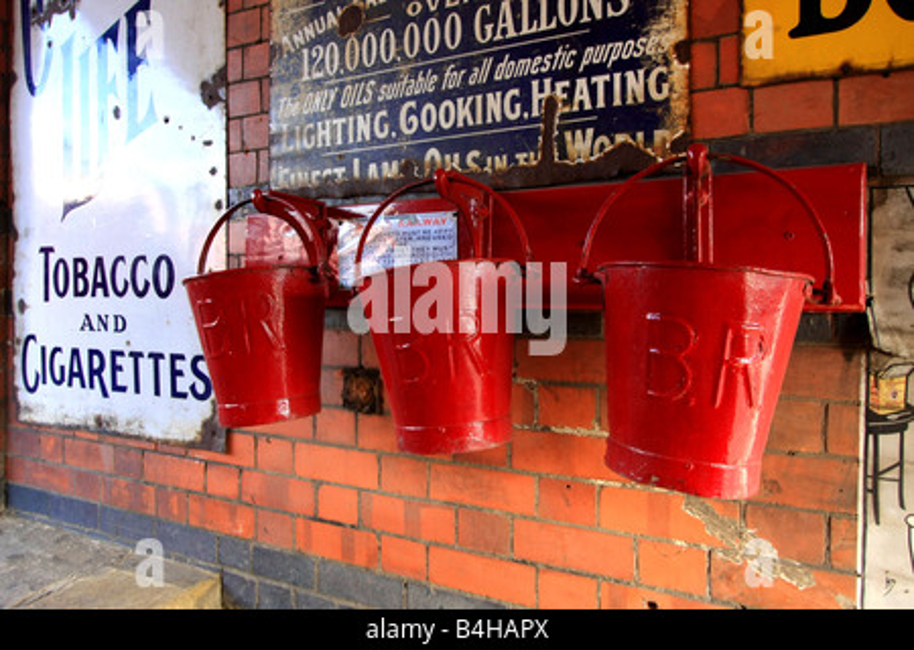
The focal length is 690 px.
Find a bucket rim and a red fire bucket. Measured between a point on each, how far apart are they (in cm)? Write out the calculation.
Bucket rim: at (709, 267), depth ≈ 78.9 cm
Red fire bucket: at (697, 354), depth ≈ 80.1 cm
Offset across the image ≈ 10.0 cm
Depth offset = 80.1 - 78.9 = 1.2 cm
Total distance = √(offset across the image² + depth offset²) = √(10.0² + 1.2²) = 10.1 cm
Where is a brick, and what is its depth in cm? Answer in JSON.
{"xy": [780, 588], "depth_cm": 107.3}
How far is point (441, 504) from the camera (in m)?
1.313
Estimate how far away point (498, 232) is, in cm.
116.7
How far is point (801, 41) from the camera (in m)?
1.037
